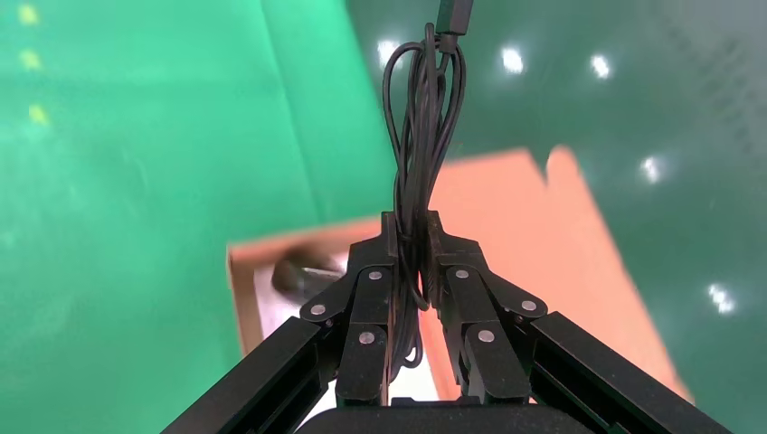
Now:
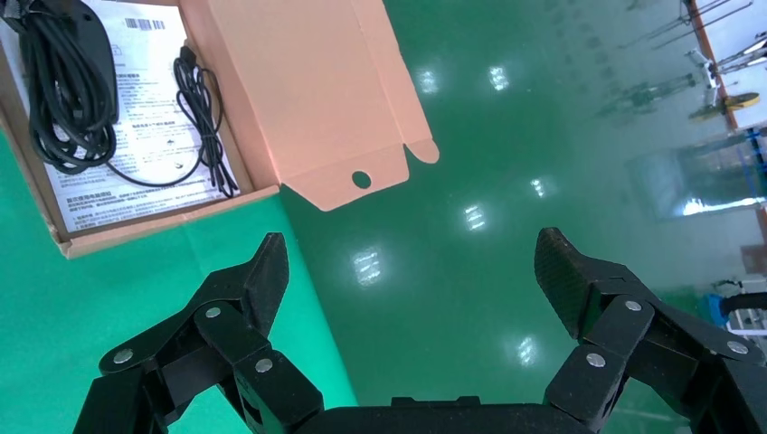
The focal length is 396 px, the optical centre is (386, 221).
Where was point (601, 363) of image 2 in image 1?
on the gripper
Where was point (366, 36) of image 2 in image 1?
[595, 247]
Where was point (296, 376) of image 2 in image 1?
on the gripper
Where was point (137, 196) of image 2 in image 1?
out of view
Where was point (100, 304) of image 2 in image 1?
out of view
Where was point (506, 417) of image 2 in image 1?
on the gripper
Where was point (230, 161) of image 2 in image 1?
hidden
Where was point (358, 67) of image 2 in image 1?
[590, 288]
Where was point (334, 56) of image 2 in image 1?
[564, 282]
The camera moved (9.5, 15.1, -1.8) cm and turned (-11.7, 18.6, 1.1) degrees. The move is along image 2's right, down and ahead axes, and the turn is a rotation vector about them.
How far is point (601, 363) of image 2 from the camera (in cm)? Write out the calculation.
Match in image 1: it moves with the camera, so can't triangulate
Estimated depth: about 7.9 cm
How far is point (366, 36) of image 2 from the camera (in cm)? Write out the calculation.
Match in image 1: (595, 247)
Lens distortion: small
With the camera's turn undone = (595, 247) rotated by (11.7, -18.6, -1.1) degrees = (451, 164)
Disparity in y = 164 - 36 = 128 px
Pixels from centre = 164 - 221 = -57 px
Depth = (focal length * move down - pixels from centre * move ahead) / disparity = (396 * 15.1 - (-57) * (-1.8)) / 128 = (5979.6 - 102.6) / 128 = 5877 / 128 = 45.9 cm
